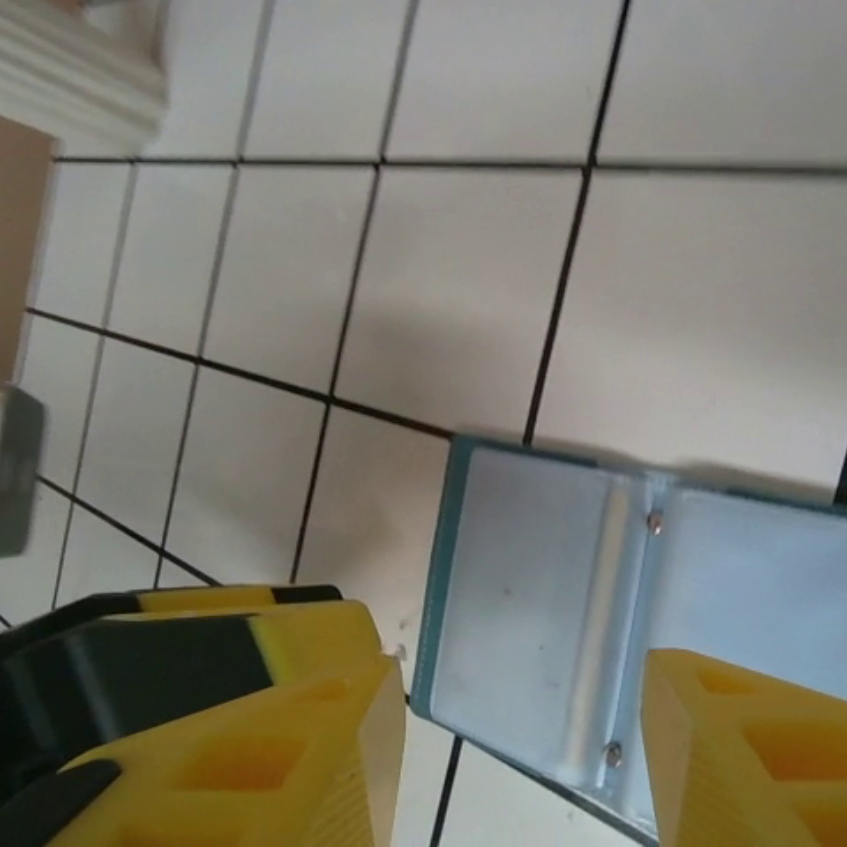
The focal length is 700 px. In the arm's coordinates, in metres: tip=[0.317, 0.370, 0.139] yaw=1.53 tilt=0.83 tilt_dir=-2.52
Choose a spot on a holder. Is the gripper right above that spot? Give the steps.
Holder: at (542, 583)
Spot straight below the gripper: (754, 611)
Error right in the image ≈ -0.063 m
Error up in the image ≈ 0.006 m
Image right, in the arm's axes = (cos(yaw), sin(yaw)) = (cos(1.53), sin(1.53)) = (0.041, 0.999)
Image up, in the arm's axes = (-sin(yaw), cos(yaw)) = (-0.999, 0.041)
Move = error right · image right + error up · image up = -0.063 · (0.041, 0.999) + 0.006 · (-0.999, 0.041) = (-0.009, -0.063) m
Target = tip + move = (0.317, 0.370) + (-0.009, -0.063) = (0.308, 0.307) m
Length of the move = √((-0.009)² + (-0.063)²) = 0.064 m
Lined up (within 0.02 m)? 0.064 ≥ 0.02, so no
